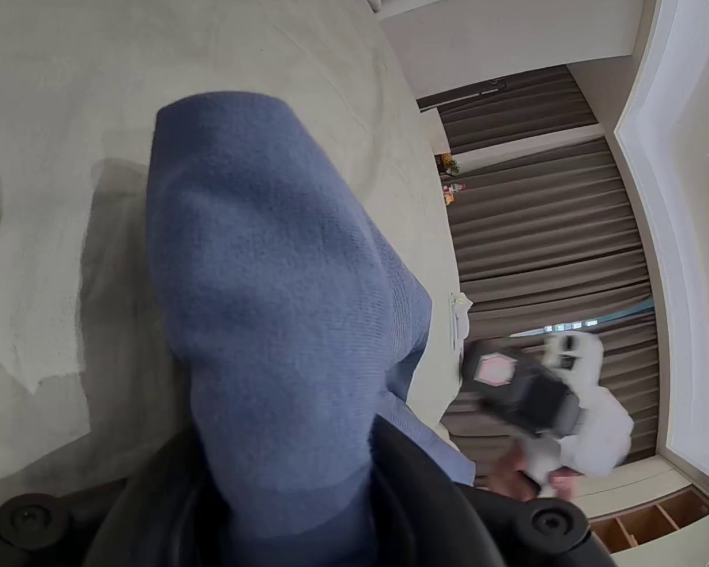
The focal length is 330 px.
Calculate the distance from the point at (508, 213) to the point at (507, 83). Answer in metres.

about 1.68 m

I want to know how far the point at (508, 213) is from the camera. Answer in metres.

about 3.13 m

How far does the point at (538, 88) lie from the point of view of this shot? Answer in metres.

about 3.05 m

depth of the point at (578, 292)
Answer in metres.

about 2.75 m

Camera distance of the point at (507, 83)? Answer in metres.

about 3.21 m

